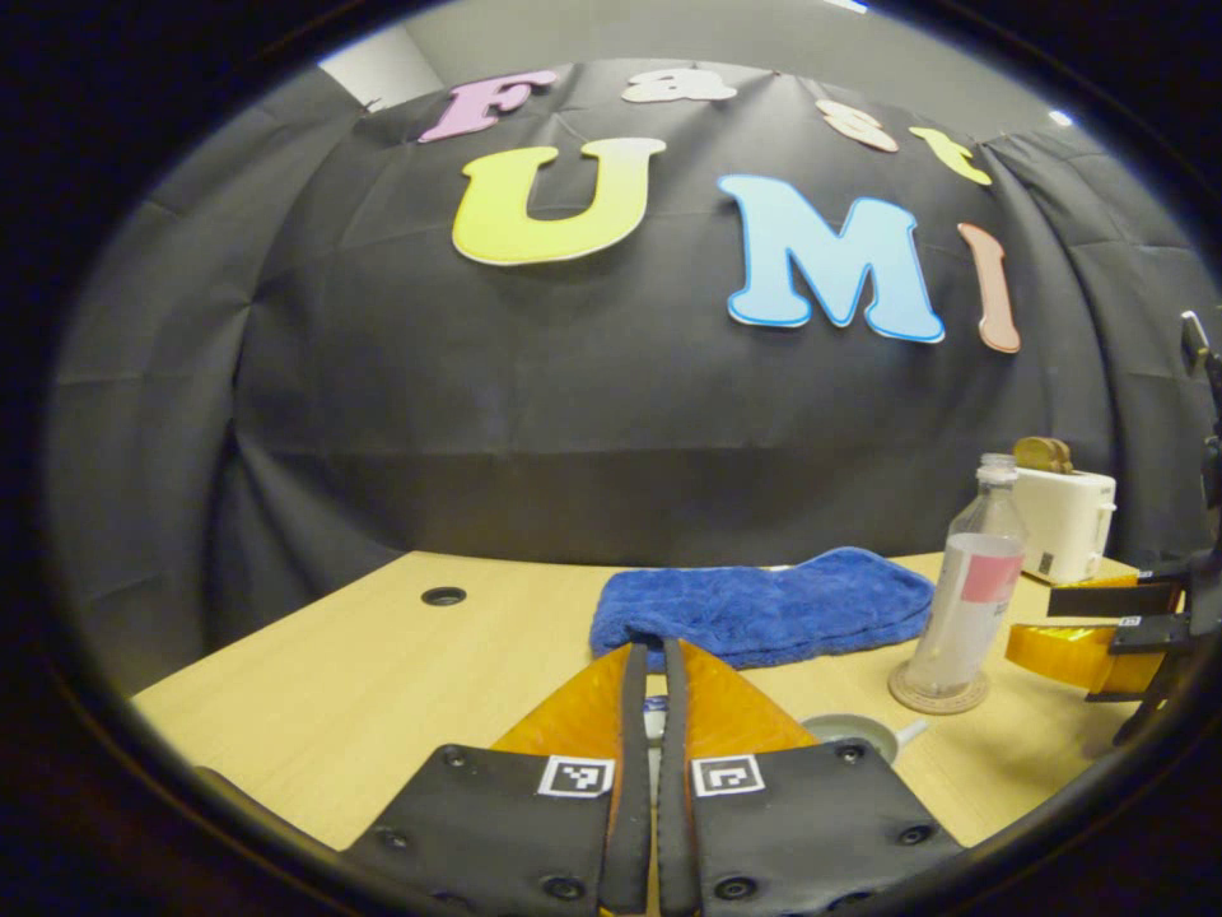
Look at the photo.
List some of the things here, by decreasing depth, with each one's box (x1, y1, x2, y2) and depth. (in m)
1. colorful letter sign: [718, 174, 945, 343]; 0.522 m
2. colorful letter sign: [452, 138, 666, 265]; 0.499 m
3. blue towel: [589, 548, 934, 669]; 0.377 m
4. clear plastic bottle: [901, 453, 1027, 698]; 0.199 m

